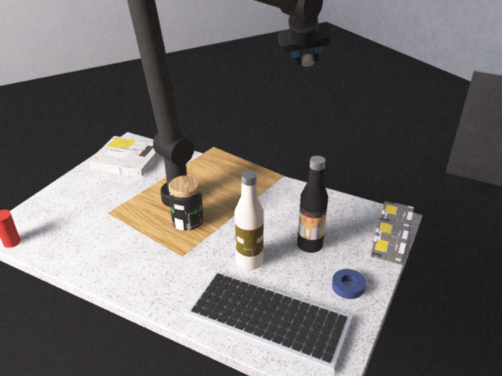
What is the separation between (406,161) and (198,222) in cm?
175.2

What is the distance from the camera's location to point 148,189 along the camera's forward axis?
1301 millimetres

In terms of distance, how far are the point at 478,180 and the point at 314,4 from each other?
172.2 cm

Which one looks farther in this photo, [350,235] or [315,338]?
[350,235]

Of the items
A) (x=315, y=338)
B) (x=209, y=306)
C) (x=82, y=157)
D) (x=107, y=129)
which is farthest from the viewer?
(x=107, y=129)

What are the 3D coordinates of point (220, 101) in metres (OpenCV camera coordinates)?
(-0.205, -0.573, 3.218)

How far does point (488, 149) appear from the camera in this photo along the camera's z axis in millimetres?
2349

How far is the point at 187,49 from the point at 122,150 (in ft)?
9.171

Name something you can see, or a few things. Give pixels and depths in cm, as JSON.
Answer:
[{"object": "keyboard", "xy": [272, 319], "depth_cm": 92.7}]

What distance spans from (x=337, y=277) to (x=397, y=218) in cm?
20.0

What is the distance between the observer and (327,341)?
0.891 meters

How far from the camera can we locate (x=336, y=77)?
3.546 m

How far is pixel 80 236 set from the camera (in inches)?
45.22

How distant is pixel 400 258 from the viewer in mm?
1061

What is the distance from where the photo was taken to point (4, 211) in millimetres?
1095

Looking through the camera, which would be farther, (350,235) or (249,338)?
(350,235)

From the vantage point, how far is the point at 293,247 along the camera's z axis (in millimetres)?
1118

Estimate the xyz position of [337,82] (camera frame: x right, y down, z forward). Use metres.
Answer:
(0.617, -0.751, 3.466)
